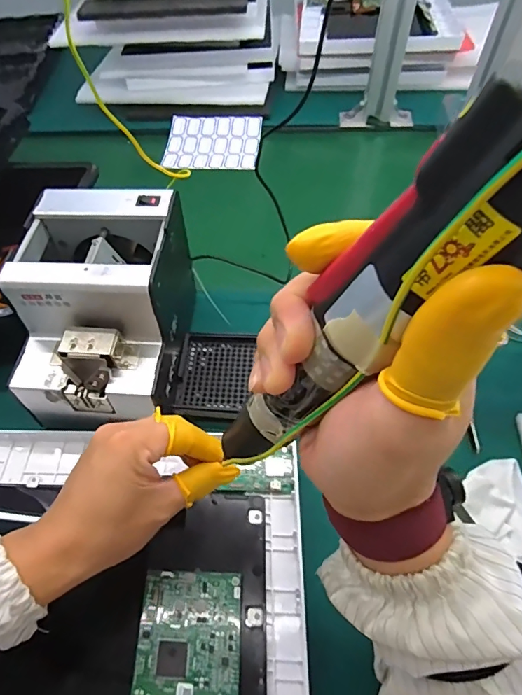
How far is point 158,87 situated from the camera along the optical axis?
0.768 metres

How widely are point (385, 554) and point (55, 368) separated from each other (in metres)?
0.293

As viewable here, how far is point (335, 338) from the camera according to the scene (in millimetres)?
162

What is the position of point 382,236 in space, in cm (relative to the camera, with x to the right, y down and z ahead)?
(3.6, -3.3, 14.1)

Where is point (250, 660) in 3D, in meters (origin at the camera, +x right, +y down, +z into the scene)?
(-0.008, 0.212, 0.298)

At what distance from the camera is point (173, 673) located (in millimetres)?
288

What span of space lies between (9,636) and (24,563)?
0.038 m

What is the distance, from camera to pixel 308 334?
0.566ft

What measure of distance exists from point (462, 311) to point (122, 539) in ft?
0.760

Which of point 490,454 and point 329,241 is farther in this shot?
point 490,454

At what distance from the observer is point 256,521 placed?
1.162ft

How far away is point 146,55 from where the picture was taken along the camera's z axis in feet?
2.449

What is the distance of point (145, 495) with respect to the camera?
264mm

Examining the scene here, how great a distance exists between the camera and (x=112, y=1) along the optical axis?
65.5 centimetres

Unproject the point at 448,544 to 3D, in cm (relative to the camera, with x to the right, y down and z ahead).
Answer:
(7.7, 8.2, 19.2)

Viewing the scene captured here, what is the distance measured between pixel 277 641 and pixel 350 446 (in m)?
0.231

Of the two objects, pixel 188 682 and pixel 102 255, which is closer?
pixel 188 682

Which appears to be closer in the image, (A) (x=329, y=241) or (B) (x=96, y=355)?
(A) (x=329, y=241)

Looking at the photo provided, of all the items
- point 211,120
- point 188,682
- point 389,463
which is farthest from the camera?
point 211,120

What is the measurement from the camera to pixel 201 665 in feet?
0.953

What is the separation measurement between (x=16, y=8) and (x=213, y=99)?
73.1cm

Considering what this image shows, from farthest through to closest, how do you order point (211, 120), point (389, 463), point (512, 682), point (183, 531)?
point (211, 120) > point (183, 531) > point (512, 682) > point (389, 463)

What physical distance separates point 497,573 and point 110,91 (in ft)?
2.790
